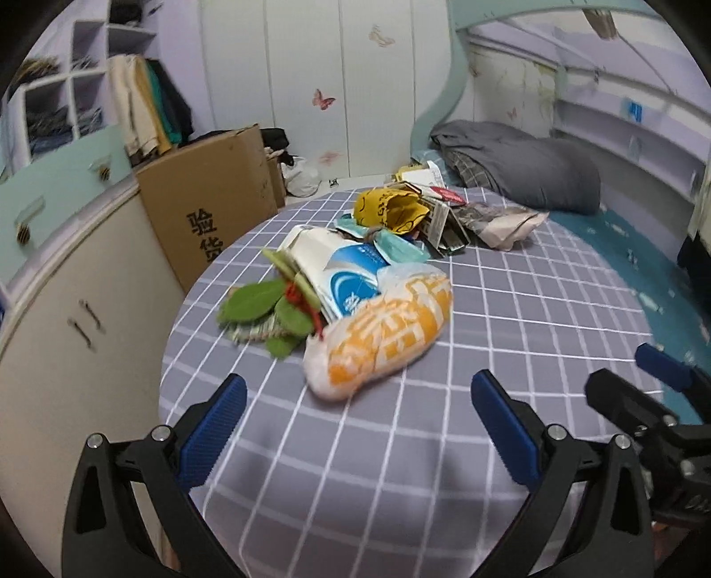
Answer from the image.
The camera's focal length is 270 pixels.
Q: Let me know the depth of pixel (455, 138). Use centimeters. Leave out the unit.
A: 116.6
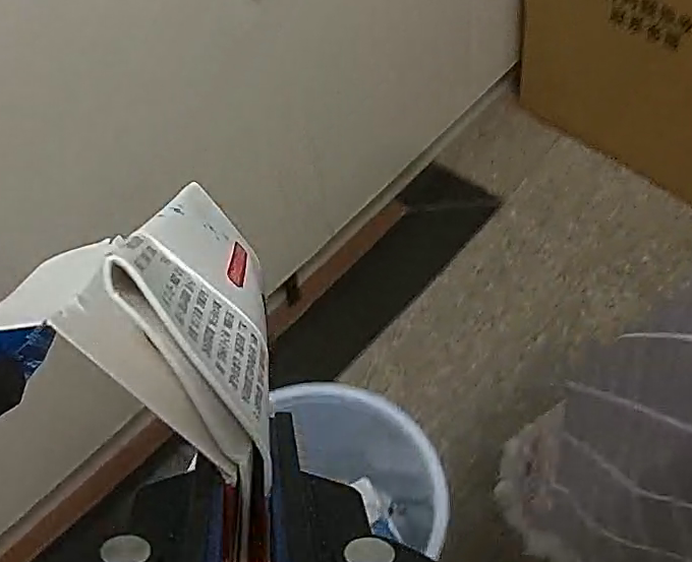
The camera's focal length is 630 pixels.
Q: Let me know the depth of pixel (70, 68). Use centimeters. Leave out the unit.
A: 46.4
